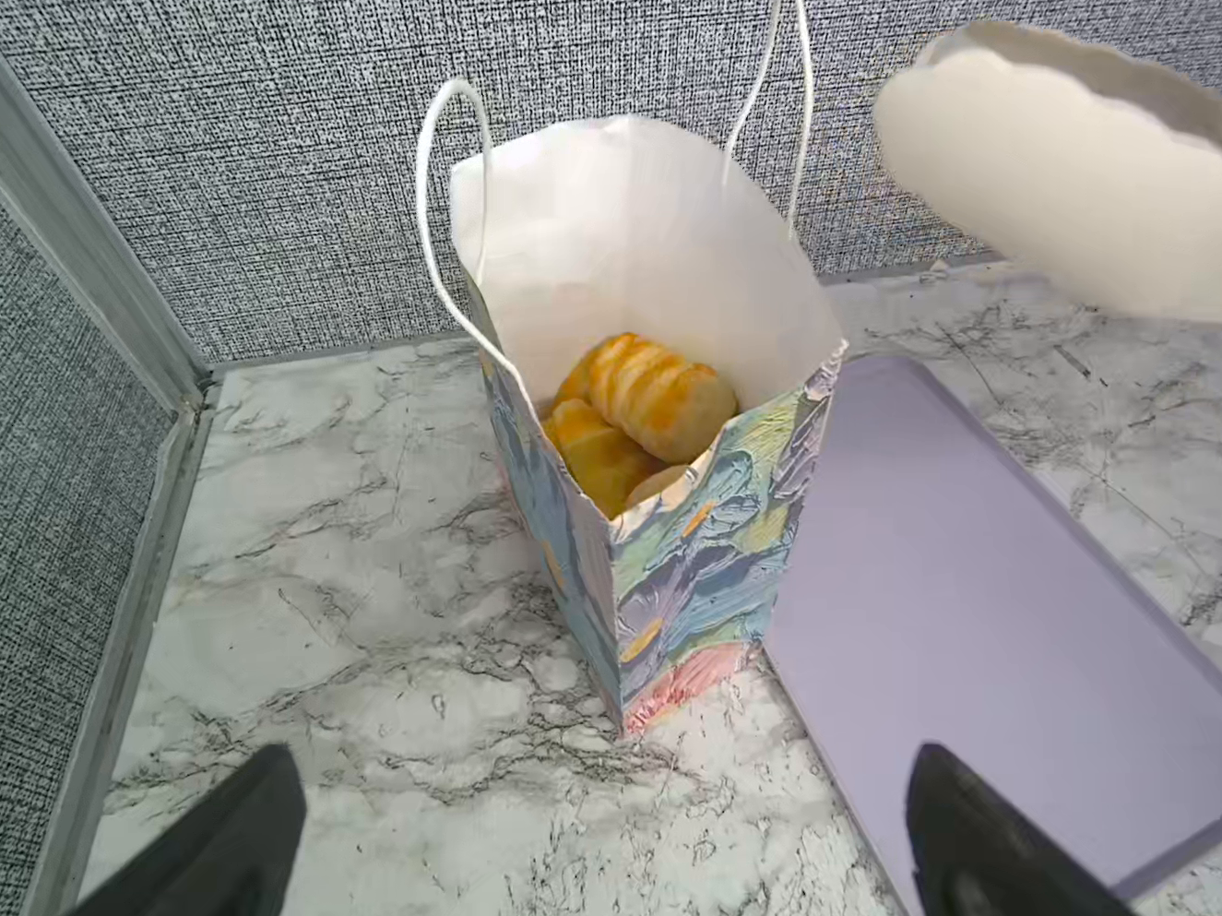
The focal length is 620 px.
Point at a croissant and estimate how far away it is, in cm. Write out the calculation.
Pixel: (666, 398)
Endpoints: (627, 434), (675, 354)
Apparent span = √((675 - 627)² + (434 - 354)²) = 93 px
Actual span ≈ 5.5 cm
Depth = focal length · actual span / apparent span = 620 · 5.5 / 93 = 36.7 cm
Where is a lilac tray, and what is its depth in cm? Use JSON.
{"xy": [961, 629], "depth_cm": 43.2}
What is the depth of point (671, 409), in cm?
36.4
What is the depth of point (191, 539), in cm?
49.7
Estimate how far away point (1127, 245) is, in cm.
19.5
